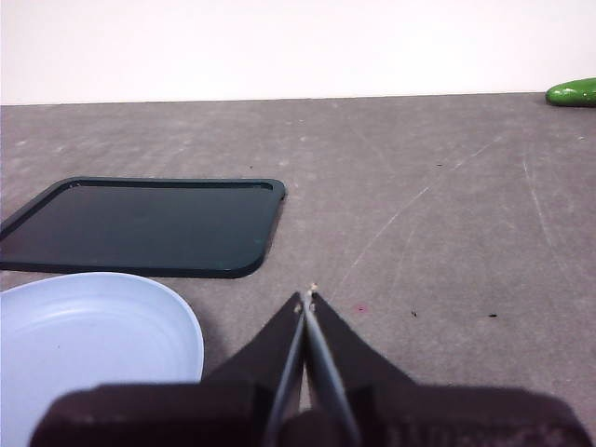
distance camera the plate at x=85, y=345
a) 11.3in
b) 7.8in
a
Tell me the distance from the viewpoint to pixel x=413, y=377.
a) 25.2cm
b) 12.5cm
a
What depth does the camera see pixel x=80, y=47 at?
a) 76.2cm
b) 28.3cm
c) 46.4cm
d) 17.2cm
a
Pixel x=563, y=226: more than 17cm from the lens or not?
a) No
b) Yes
b
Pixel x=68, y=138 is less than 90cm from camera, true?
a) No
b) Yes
b
